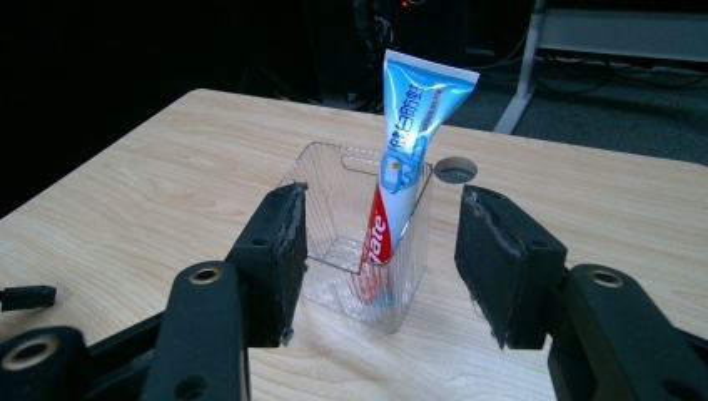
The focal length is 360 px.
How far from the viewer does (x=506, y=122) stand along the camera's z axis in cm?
144.2

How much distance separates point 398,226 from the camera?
245 millimetres

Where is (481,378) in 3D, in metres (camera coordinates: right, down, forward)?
(0.095, 0.129, 0.264)

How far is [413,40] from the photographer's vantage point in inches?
65.75

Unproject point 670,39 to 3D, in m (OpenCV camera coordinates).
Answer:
(1.084, -0.553, 1.229)

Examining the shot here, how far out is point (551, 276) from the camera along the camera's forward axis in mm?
74

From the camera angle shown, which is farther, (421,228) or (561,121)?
(561,121)

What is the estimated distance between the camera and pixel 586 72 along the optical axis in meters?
1.68

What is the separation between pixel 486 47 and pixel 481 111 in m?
0.50

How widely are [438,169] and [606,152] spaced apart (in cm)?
18.9

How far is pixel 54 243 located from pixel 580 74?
6.542ft

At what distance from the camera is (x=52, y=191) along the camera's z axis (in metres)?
0.53

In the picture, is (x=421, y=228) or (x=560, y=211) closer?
(x=421, y=228)

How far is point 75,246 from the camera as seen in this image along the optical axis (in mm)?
437

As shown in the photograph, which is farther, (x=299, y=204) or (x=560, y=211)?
(x=560, y=211)

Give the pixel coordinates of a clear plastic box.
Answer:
(334, 243)

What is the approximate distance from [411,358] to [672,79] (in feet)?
6.38

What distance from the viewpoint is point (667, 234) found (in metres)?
0.32
